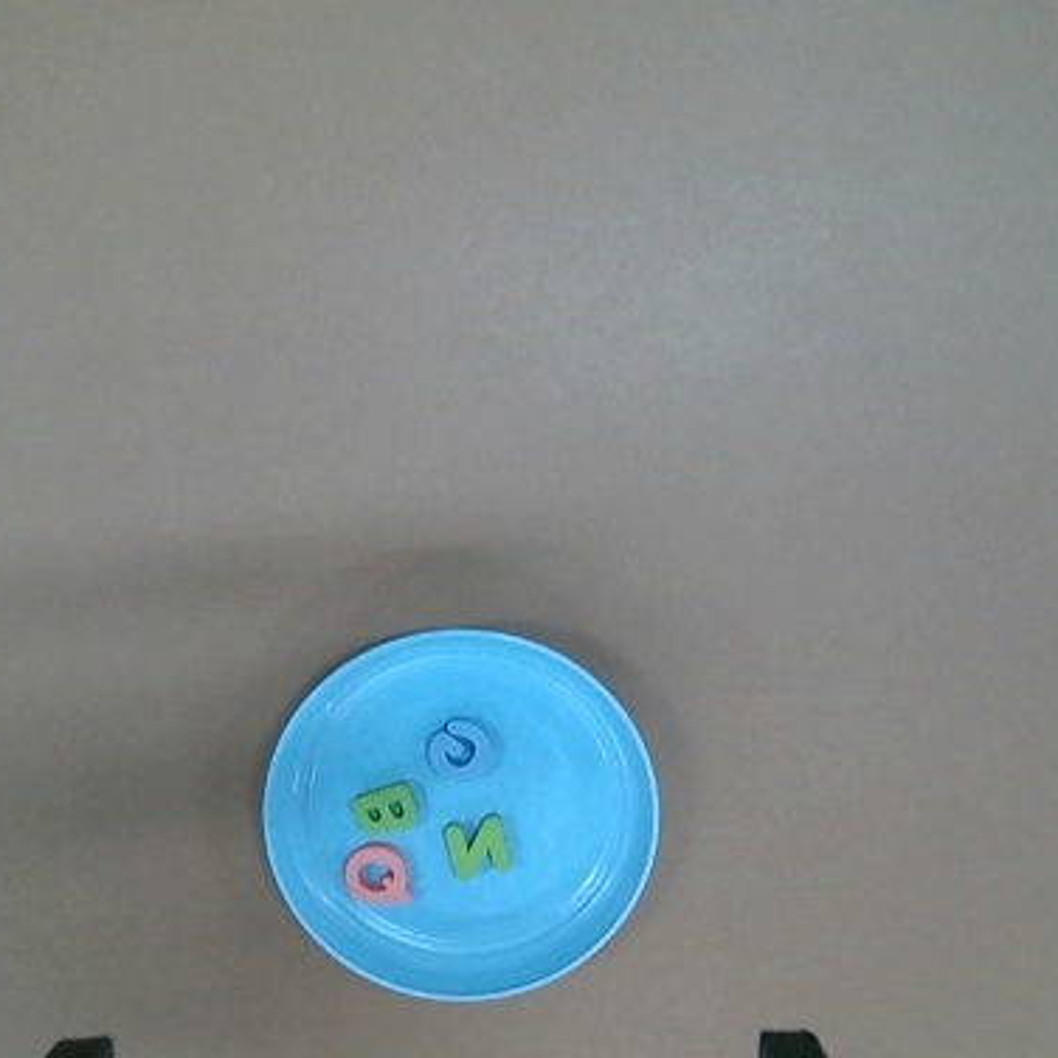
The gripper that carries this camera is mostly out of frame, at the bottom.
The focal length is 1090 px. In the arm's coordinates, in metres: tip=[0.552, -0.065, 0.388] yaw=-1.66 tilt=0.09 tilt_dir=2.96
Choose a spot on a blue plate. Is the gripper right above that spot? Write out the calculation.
Blue plate: pixel (462, 794)
Where the gripper would land: (487, 615)
Offset right in the image ≈ -0.014 m
Offset up in the image ≈ -0.093 m
Image right, in the arm's axes = (cos(yaw), sin(yaw)) = (cos(-1.66), sin(-1.66)) = (-0.089, -0.996)
Image up, in the arm's axes = (-sin(yaw), cos(yaw)) = (0.996, -0.089)
Move = offset right × image right + offset up × image up = -0.014 × (-0.089, -0.996) + (-0.093) × (0.996, -0.089) = (-0.091, 0.022) m
Target = tip + move = (0.552, -0.065) + (-0.091, 0.022) = (0.461, -0.043) m
Length of the move = √((-0.091)² + 0.022²) = 0.094 m
Lined up (within 0.02 m)? 0.094 ≥ 0.02, so no
